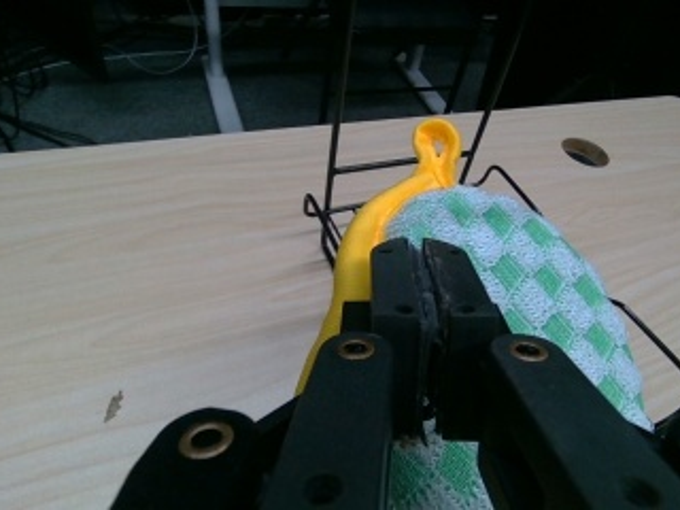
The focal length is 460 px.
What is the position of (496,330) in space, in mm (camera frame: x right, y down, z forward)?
(27, 13, 77)

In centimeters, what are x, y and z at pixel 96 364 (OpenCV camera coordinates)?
(-12.8, 5.8, 25.3)

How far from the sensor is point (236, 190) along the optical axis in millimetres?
355

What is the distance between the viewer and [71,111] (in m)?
1.457

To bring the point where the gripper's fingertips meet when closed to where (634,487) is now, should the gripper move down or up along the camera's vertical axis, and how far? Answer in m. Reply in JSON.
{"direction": "down", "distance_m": 0.017}

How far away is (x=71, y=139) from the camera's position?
1367 mm

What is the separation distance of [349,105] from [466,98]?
1.528 ft

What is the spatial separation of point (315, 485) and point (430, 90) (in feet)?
5.988

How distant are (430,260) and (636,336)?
0.279 meters

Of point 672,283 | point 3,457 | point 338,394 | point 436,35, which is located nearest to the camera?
point 338,394

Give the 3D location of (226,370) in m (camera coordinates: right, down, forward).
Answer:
(-0.062, 0.063, 0.257)

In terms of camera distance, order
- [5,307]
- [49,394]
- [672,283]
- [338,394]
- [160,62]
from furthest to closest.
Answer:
[160,62]
[672,283]
[5,307]
[49,394]
[338,394]

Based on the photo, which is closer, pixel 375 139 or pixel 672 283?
pixel 672 283

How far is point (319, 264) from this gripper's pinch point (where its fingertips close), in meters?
0.205

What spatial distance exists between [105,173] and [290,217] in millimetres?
140

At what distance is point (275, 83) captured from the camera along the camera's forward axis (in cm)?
167.2

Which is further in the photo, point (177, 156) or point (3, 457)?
point (177, 156)

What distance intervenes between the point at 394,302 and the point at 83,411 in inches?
8.49

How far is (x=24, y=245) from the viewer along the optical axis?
30.0 centimetres

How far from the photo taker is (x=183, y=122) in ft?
4.858

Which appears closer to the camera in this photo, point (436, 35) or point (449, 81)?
point (436, 35)

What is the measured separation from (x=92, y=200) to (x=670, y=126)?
605 millimetres

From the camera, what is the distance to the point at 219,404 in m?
0.244

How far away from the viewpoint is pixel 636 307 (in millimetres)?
319

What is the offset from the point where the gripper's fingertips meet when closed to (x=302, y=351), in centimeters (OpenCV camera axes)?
(-4.0, 4.8, 15.7)

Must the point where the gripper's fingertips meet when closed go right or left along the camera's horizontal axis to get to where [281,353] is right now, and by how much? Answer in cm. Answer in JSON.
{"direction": "left", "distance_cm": 5.2}

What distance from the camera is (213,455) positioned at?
57 mm
